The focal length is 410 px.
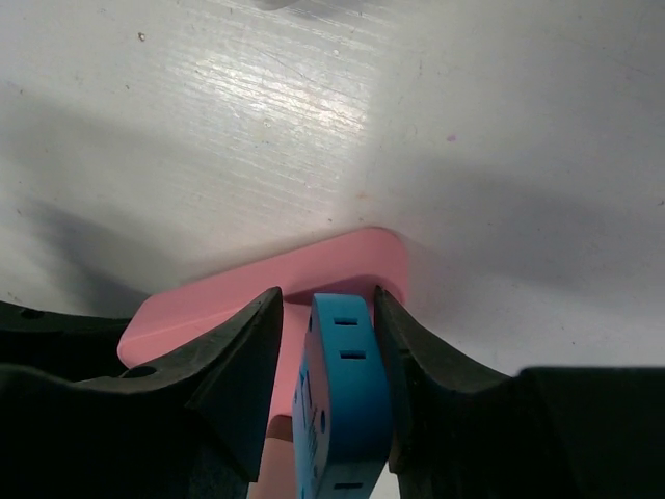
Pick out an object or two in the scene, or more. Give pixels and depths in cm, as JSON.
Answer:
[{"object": "bright sheen", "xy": [291, 94], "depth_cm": 14.8}]

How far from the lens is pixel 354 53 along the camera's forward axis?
13.4 centimetres

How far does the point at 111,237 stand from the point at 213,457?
178mm

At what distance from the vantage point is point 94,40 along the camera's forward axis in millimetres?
158

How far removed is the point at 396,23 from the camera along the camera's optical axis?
126 millimetres

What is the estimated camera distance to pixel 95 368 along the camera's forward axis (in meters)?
0.21

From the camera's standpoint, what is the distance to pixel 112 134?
180 millimetres

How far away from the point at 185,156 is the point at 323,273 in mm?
80

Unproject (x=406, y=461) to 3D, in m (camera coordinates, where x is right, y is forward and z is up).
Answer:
(0.012, 0.073, -0.038)

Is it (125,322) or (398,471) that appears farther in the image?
(125,322)

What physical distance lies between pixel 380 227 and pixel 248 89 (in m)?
0.07

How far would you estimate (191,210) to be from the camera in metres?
0.19

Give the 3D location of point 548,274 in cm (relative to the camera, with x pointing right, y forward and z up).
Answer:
(8.1, 15.8, -1.1)

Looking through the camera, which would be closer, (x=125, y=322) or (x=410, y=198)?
(x=410, y=198)

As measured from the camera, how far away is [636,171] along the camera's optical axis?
0.13 metres

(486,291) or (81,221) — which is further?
(81,221)

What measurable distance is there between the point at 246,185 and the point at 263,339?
0.08 m

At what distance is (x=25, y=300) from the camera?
27.5 cm
